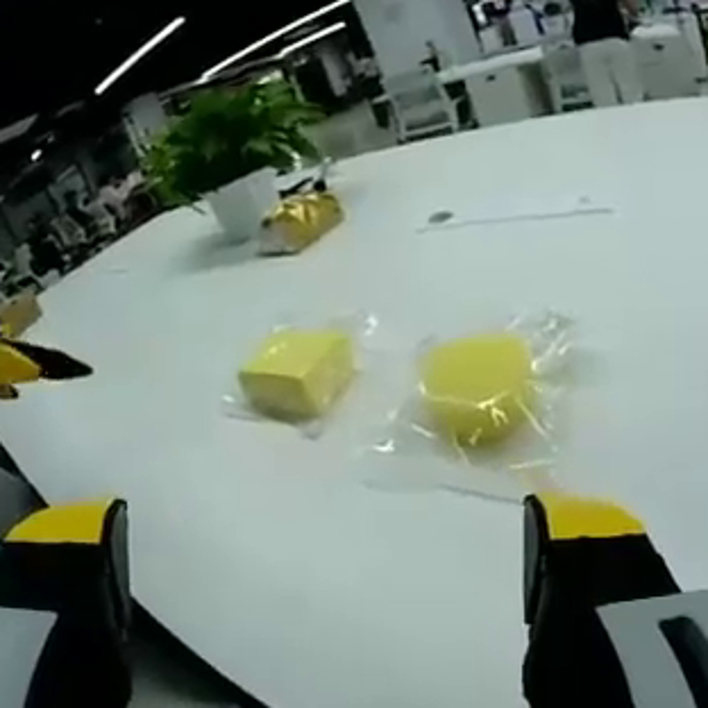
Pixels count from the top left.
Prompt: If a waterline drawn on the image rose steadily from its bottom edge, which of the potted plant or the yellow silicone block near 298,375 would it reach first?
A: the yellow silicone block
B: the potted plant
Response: A

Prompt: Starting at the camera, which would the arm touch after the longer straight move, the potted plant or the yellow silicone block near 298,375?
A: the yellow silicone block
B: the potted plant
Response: B

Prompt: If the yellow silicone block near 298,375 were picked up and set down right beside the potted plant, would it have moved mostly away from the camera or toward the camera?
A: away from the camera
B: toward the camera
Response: A

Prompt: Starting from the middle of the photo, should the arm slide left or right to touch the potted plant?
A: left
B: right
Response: A

